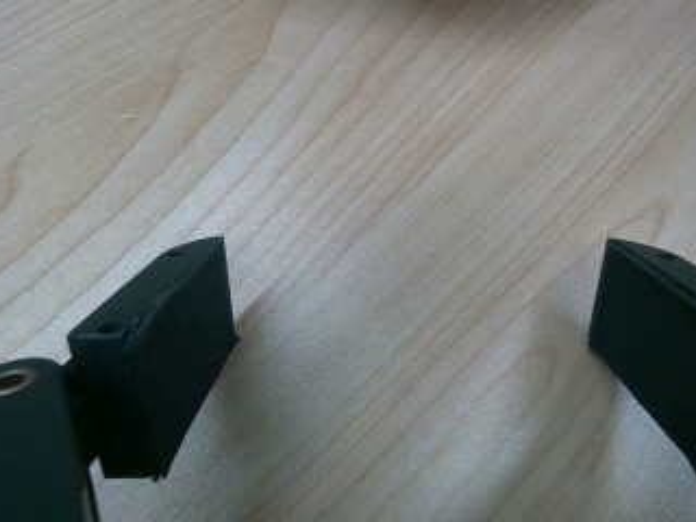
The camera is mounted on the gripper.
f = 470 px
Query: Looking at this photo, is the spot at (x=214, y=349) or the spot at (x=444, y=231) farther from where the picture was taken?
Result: the spot at (x=444, y=231)
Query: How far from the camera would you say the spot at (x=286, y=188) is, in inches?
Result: approximately 4.8 in
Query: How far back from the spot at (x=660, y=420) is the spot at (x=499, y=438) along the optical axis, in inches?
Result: approximately 1.0 in
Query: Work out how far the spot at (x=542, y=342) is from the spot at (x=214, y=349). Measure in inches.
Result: approximately 2.7 in
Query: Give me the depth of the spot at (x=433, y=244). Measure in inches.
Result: approximately 4.4 in
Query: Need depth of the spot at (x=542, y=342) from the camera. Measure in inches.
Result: approximately 4.0 in
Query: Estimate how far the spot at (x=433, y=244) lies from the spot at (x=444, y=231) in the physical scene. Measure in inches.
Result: approximately 0.2 in
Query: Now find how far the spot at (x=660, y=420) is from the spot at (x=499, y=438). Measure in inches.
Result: approximately 1.3 in
